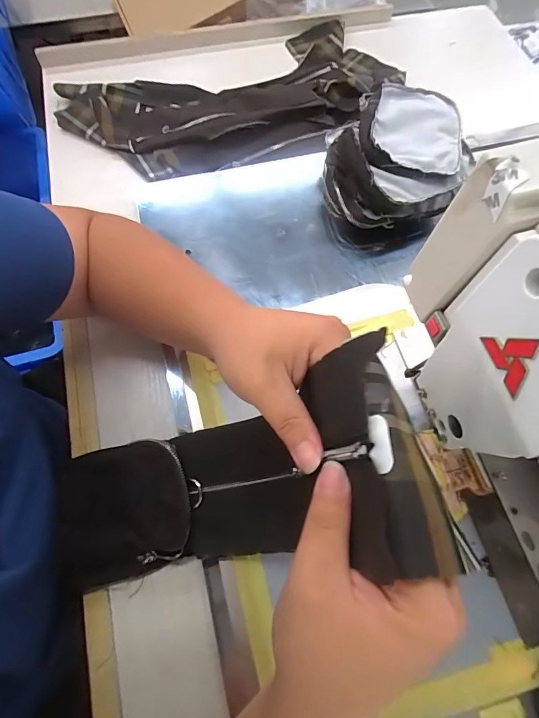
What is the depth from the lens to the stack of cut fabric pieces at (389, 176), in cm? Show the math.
Edges: (396, 83), (396, 248)
Physical span across the view ≈ 20.9 cm
Apparent span = 248 - 83 = 165 px
Focal length ≈ 390 px
Depth = focal length · physical span / apparent span = 390 · 20.9 / 165 = 49.4 cm
